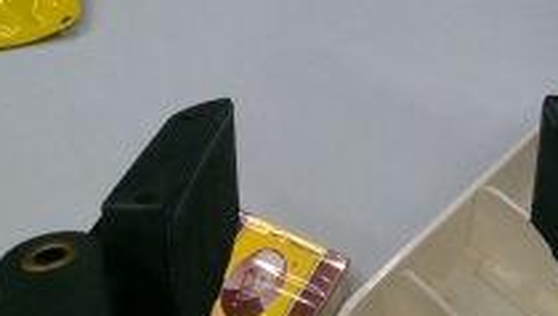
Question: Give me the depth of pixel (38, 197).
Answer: 30.5 centimetres

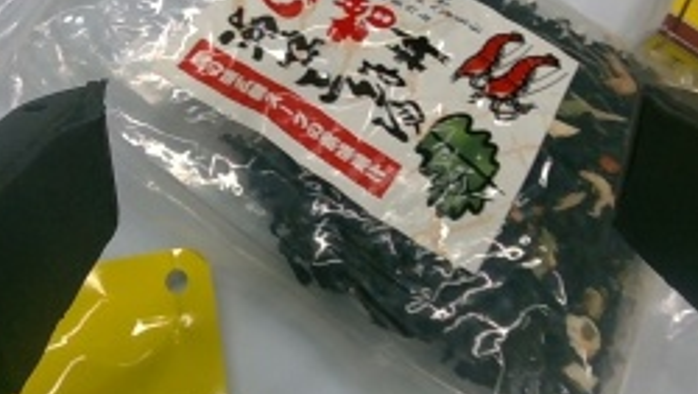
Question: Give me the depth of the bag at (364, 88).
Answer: 19.8 centimetres

